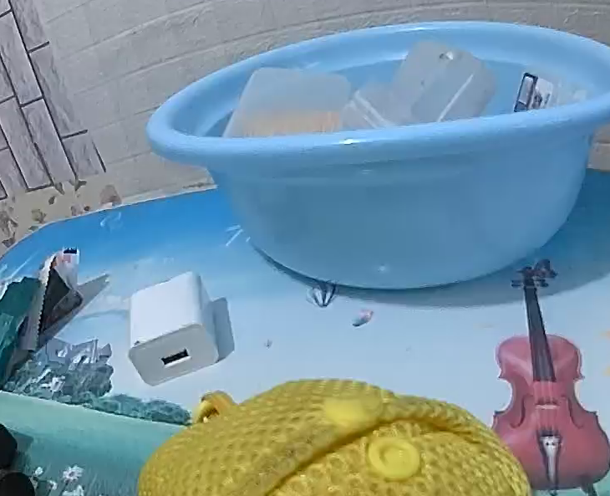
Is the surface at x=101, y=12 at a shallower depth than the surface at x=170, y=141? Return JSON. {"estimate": false}
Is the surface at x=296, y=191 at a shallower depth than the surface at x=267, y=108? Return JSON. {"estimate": true}
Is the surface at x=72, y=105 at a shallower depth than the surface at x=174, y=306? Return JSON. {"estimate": false}
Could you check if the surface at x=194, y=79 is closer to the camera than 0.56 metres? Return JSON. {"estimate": false}
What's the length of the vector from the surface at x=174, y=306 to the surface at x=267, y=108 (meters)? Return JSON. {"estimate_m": 0.129}
